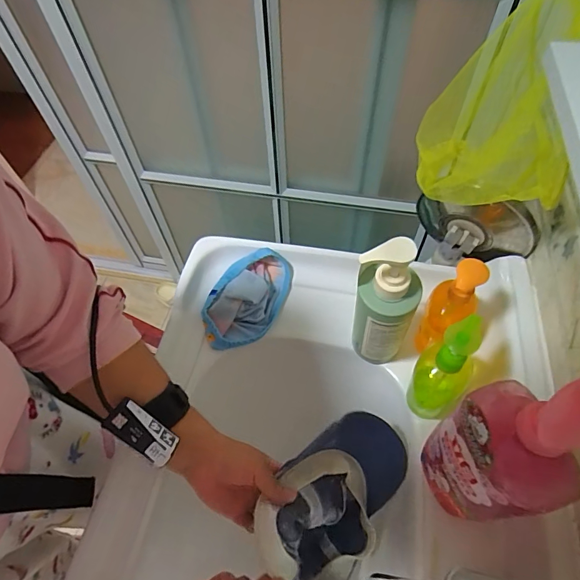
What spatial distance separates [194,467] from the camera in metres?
0.420

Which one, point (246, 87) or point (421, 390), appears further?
point (246, 87)

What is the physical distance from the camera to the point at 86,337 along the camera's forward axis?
1.236ft

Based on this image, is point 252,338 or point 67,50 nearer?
point 252,338

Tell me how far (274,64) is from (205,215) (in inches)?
19.04

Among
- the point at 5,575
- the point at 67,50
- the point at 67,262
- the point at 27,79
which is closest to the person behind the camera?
the point at 67,262

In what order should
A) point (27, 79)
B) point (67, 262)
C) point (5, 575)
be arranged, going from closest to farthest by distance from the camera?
point (67, 262) < point (5, 575) < point (27, 79)

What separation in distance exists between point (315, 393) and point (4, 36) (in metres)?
0.973

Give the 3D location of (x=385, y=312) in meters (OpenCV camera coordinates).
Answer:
(0.100, 0.024, 0.415)

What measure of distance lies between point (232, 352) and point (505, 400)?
14.93 inches

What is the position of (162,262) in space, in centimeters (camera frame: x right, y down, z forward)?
(-47.7, -10.1, 147.8)

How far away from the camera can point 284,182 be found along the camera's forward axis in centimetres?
99.4

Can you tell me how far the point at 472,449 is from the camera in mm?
321

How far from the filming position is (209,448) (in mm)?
428

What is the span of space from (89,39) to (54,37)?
0.265 ft

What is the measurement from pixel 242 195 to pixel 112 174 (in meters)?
0.401

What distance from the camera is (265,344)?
1.922 feet

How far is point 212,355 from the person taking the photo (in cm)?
59.5

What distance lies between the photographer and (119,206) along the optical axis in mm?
1264

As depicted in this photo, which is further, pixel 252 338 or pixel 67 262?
pixel 252 338

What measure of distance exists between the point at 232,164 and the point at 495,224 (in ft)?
2.154

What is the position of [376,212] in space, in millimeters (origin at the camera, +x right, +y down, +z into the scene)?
(217, -193, 993)

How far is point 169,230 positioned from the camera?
1.237m
